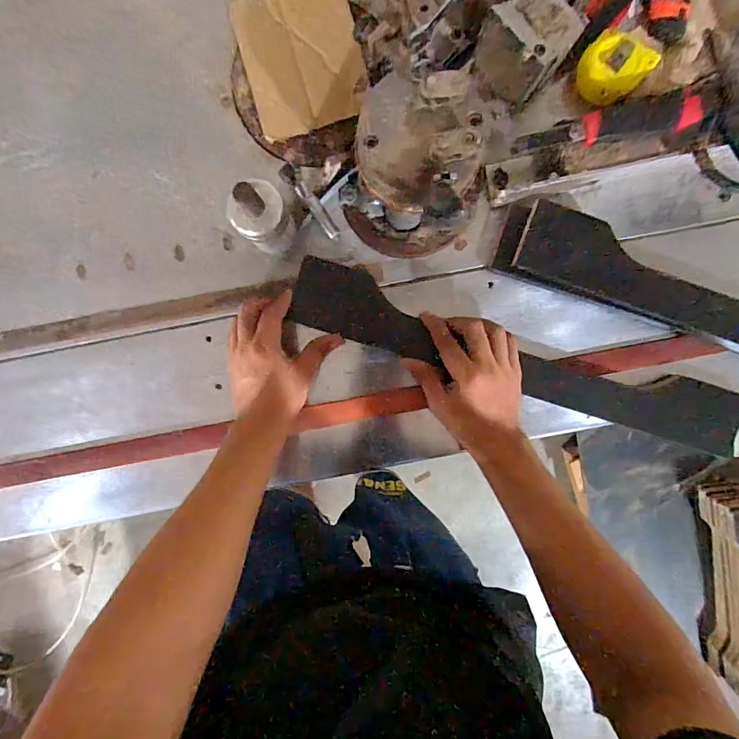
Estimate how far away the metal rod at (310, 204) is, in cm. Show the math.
Endpoints: (284, 165), (339, 236)
Actual size ~ 10.2 cm
Size in pixels = sqrt((339 - 284)**2 + (236 - 165)**2) = 90 px
Focal length ~ 430 px
Distance from the camera = focal length * actual size / size in pixels = 430 * 10.2 / 90 = 48.7 cm
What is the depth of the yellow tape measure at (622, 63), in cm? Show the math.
Endpoints: (645, 36), (581, 99)
Actual size ~ 10.1 cm
Size in pixels = sqrt((645 - 581)**2 + (99 - 36)**2) = 90 px
Distance from the camera = focal length * actual size / size in pixels = 430 * 10.1 / 90 = 48.3 cm
